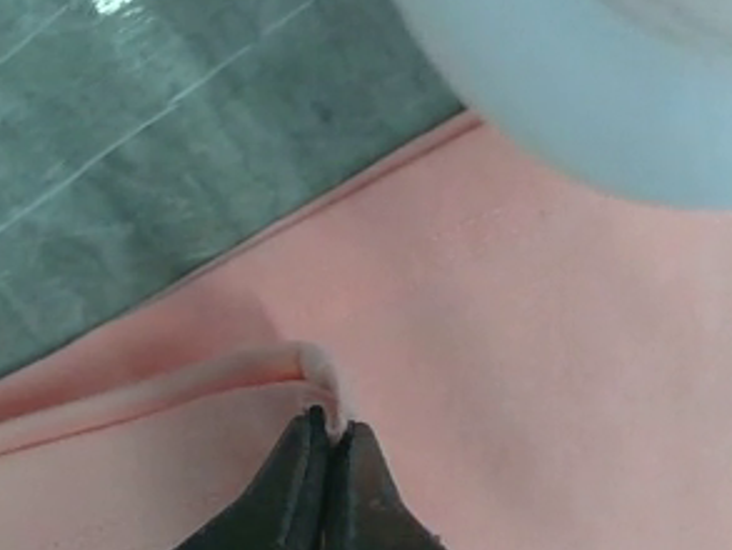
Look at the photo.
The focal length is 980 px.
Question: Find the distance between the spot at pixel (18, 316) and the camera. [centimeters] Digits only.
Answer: 17.7

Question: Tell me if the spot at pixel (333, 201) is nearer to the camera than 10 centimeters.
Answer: No

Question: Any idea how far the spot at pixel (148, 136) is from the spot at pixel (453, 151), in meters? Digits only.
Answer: 0.060

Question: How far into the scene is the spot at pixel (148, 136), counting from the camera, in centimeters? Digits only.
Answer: 17.6

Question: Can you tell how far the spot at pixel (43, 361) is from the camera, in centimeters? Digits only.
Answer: 18.0

